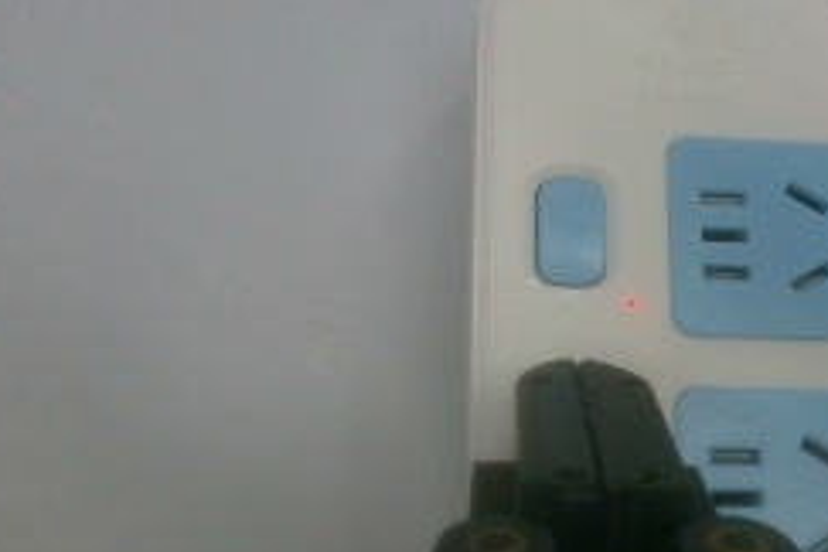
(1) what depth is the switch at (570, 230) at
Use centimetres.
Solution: Maybe 12 cm.
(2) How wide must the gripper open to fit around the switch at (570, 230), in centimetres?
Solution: 1 cm, roughly.
